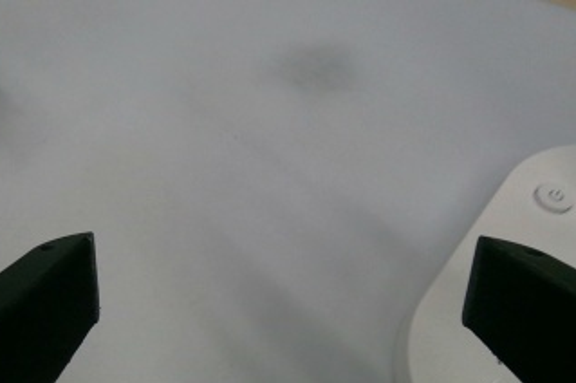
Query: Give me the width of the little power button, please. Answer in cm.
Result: 1.7 cm
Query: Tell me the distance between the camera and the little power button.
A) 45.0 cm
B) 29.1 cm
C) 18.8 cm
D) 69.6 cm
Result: C) 18.8 cm
